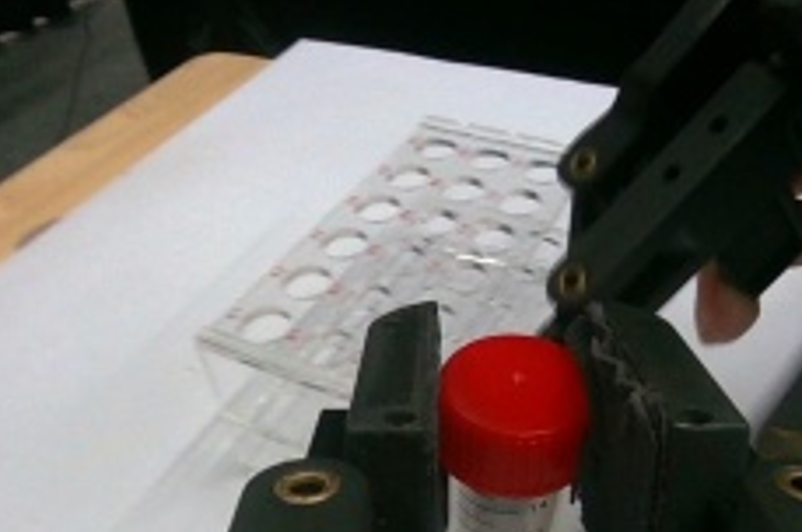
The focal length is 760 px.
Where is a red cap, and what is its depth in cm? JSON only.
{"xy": [516, 411], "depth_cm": 8.3}
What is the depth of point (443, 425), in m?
0.085
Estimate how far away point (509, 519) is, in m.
0.091
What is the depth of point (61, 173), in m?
0.493
